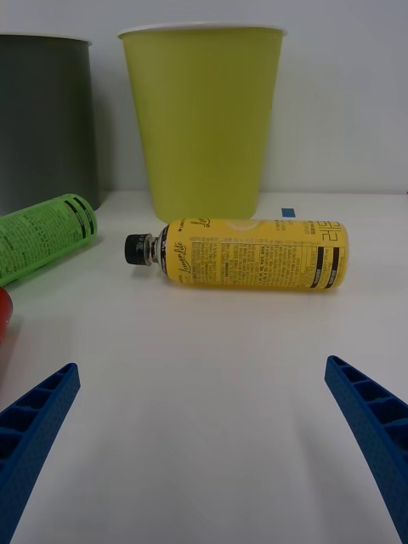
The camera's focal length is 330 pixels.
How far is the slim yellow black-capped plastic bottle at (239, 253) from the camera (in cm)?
30.5
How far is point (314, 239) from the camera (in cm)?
29.2
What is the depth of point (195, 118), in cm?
38.3
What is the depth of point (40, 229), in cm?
34.5
